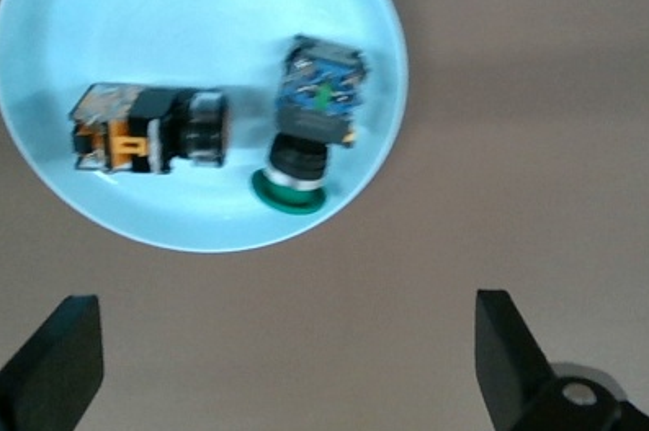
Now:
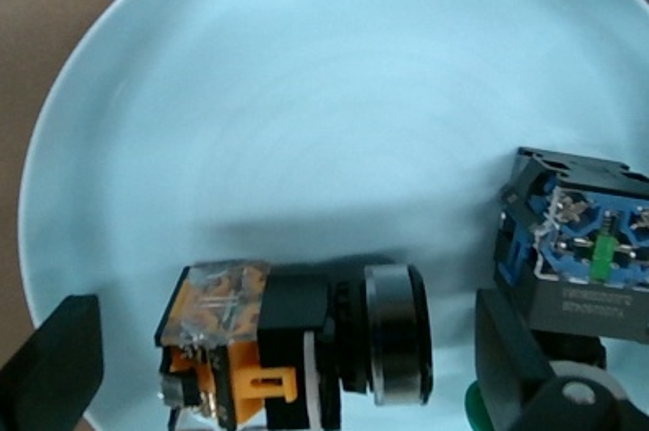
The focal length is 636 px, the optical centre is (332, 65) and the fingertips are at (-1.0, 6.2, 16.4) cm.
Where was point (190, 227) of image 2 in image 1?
[96, 59]
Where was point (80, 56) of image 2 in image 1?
out of view
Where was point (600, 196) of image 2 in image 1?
[324, 64]
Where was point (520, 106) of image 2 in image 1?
[298, 9]
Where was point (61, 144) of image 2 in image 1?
[19, 3]
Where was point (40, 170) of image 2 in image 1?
[5, 19]
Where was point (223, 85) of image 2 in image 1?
out of view
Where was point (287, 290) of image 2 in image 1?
[150, 99]
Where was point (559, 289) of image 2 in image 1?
[295, 113]
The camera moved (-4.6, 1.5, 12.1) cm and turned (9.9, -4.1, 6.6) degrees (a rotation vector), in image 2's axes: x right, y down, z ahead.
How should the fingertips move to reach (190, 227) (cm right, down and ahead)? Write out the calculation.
In image 1: (96, 59)
Lens distortion: small
Corrected for the turn = (96, 59) rotated by (-9.9, 4.1, -6.6) degrees = (150, 193)
Parallax in x = 150 - 190 = -40 px
Pixels from centre = 150 - 332 = -182 px
Depth = (focal length × move right - pixels from centre × move ahead) / parallax = (636 × (-4.6) - (-182) × 12.1) / (-40) = (-2925.6 - (-2202.2)) / (-40) = -723.4 / (-40) = 18.1 cm
Right of the camera = (x - centre x) × depth / focal length = (190 - 332) × 18.1 / 636 = -4.0 cm
Down from the camera = (y - centre y) × depth / focal length = (227 - 65) × 18.1 / 636 = 4.6 cm
Offset = (right, down, depth) - fingertips = (-4.0, 4.6, 18.1) - (-1.0, 6.2, 16.4) = (-3.0, -1.6, 1.7) cm
Between the fingers? no
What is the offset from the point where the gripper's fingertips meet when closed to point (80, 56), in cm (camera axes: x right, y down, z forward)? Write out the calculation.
In image 1: out of view, so can't triangulate
Depth ≈ 15.2 cm
Right of the camera = (x - centre x) × depth / focal length = (80 - 332) × 15.2 / 636 = -6.0 cm
Down from the camera = (y - centre y) × depth / focal length = (56 - 65) × 15.2 / 636 = -0.2 cm
Offset = (right, down, depth) - fingertips = (-6.0, -0.2, 15.2) - (-1.0, 6.2, 16.4) = (-5.0, -6.4, -1.2) cm
Between the fingers? no
